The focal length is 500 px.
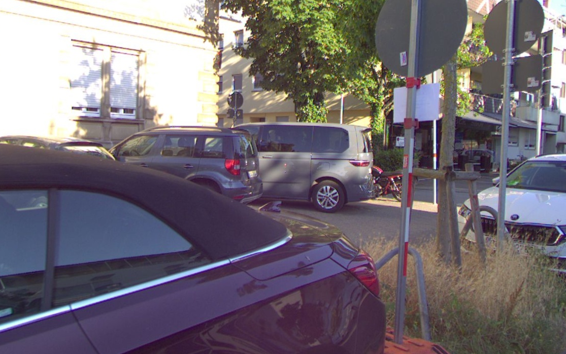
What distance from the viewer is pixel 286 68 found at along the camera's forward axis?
1541 cm

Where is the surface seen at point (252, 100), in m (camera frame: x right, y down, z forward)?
(-1.99, -4.59, 31.14)

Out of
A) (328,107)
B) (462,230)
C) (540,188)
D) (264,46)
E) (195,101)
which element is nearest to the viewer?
(462,230)

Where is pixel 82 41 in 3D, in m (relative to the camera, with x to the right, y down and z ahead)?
(-5.20, -3.38, 12.37)

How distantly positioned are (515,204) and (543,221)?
0.39 meters

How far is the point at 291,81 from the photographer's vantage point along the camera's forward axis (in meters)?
16.0

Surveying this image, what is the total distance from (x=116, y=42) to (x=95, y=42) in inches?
23.7

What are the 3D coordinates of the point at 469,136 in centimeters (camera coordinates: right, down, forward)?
(1230, -269, 3581)

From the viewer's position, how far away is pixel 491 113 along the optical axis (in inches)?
1101

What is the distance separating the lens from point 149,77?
1387 centimetres

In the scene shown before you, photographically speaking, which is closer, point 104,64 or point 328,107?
point 104,64

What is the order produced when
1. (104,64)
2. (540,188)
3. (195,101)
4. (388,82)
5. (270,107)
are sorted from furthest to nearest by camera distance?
(270,107), (388,82), (195,101), (104,64), (540,188)

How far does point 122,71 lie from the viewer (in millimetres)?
13446

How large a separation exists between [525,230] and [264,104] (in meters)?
25.0

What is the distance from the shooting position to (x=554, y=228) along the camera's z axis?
5363mm

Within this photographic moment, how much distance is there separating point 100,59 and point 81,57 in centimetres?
55

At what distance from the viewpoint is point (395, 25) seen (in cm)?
324

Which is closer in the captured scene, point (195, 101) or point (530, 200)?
point (530, 200)

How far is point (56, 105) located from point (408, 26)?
35.5 ft

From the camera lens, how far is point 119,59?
13.3m

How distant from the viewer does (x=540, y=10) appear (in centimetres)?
512

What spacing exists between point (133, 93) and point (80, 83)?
1.60m

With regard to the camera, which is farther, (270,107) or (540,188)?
(270,107)
